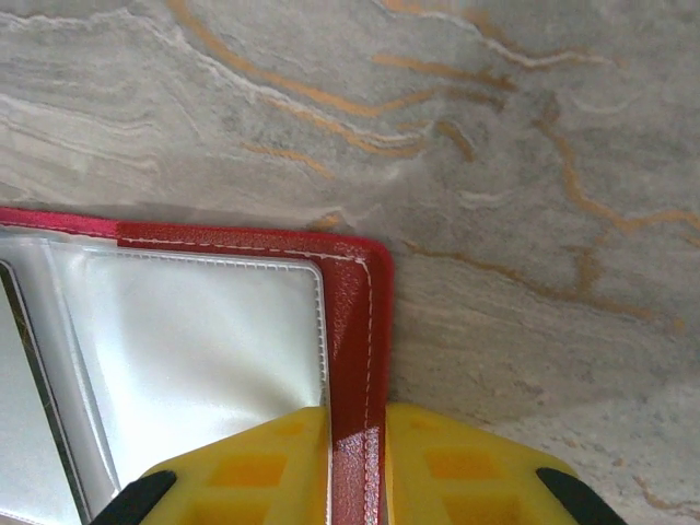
Tell me the horizontal and vertical moves to align the end effector with the red bifold card holder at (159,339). No need to be exact. Spell it out.
left: four centimetres, then up: one centimetre
In the approach direction, what's the distance between the fingertips and the red bifold card holder? No need to be exact. Spell it out.
one centimetre
